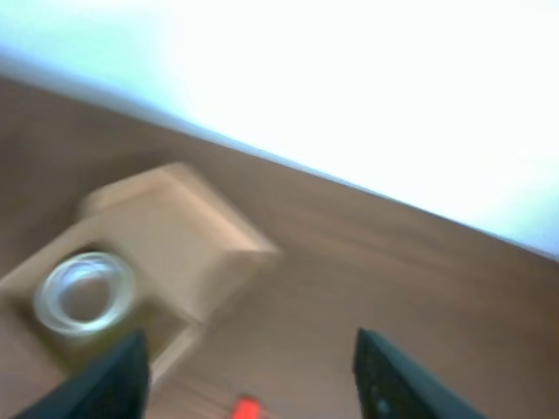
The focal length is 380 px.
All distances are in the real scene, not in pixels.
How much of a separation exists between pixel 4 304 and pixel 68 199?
0.171 m

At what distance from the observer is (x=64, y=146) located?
0.604 metres

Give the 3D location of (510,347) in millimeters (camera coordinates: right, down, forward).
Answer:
(354, 212, 603)

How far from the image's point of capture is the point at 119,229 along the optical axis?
1.821 ft

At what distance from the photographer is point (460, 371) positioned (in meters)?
0.566

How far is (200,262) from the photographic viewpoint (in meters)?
0.559

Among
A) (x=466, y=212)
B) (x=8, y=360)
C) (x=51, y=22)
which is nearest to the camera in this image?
(x=8, y=360)

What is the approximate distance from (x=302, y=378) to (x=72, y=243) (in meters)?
0.375

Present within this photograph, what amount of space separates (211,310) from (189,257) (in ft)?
0.280

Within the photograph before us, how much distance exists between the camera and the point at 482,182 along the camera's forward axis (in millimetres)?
610

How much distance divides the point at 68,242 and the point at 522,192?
0.687 meters

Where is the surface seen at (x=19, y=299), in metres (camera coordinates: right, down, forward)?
(-0.347, 0.121, 0.478)

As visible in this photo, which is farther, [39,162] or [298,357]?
[39,162]

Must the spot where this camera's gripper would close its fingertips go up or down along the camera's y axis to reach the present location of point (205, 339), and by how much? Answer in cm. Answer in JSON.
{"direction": "down", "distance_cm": 14.2}

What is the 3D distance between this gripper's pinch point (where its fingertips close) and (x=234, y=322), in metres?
0.455

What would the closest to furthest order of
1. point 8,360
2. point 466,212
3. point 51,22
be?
point 8,360 → point 51,22 → point 466,212

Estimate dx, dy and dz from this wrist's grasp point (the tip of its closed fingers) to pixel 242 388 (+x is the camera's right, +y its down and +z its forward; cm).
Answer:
(-4.2, 19.9, 39.5)

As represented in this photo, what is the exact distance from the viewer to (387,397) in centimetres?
7.5

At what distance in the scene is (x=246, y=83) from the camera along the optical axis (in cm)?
56.4

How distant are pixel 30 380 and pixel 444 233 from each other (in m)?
0.662

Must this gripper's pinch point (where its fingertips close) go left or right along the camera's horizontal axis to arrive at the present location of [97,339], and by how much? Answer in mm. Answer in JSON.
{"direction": "left", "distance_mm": 232}

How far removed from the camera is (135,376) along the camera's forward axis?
8.2 centimetres

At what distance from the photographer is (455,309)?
614 millimetres

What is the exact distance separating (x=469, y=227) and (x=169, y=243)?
20.74 inches

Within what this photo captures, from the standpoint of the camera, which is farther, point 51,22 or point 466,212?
point 466,212

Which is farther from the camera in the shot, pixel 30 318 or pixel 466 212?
pixel 466 212

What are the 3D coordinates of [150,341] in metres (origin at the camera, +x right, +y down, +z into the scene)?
(-0.171, 0.176, 0.491)
